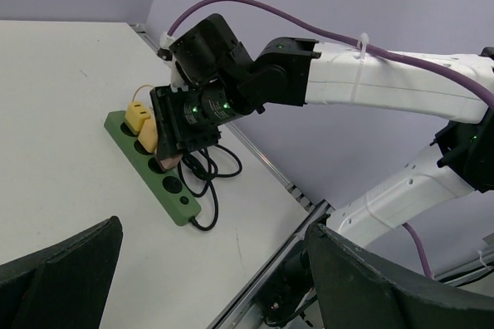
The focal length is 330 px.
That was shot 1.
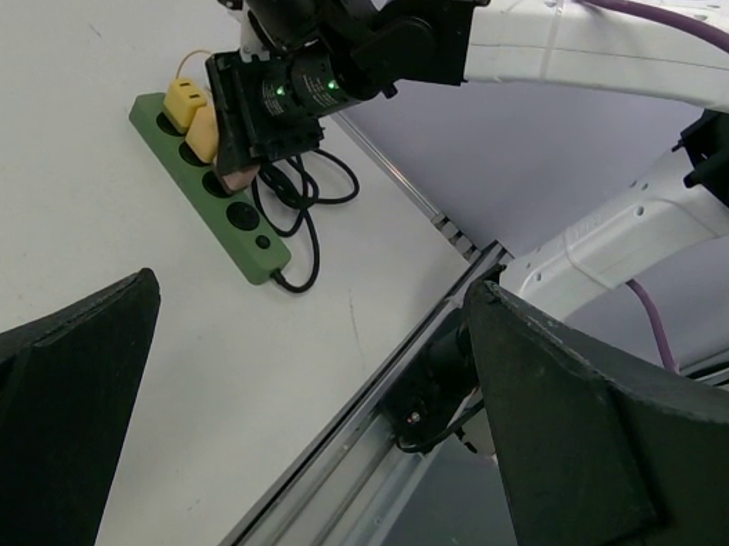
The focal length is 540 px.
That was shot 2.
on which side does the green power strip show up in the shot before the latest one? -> left
